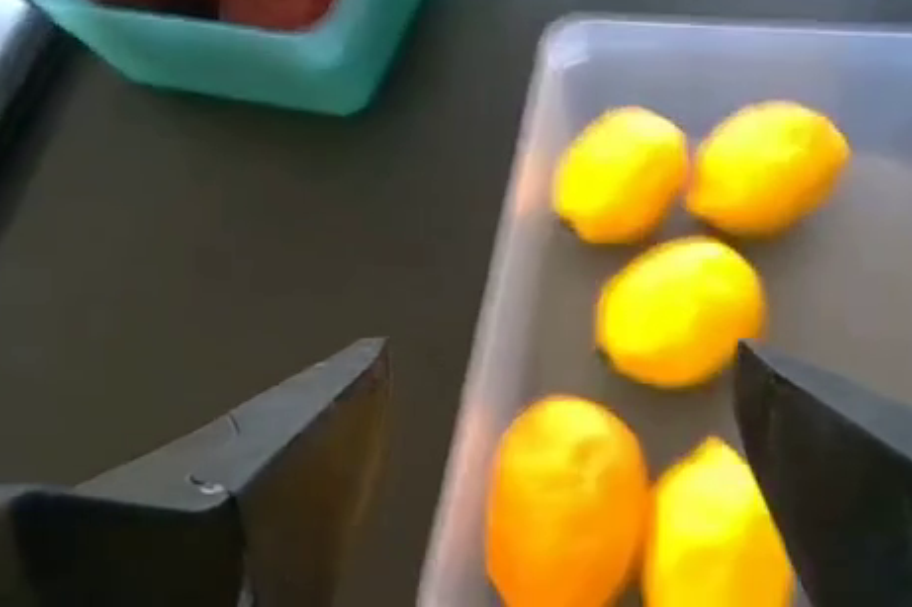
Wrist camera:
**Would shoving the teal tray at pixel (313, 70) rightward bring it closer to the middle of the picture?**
Yes

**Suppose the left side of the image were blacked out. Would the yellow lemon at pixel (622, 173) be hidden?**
No

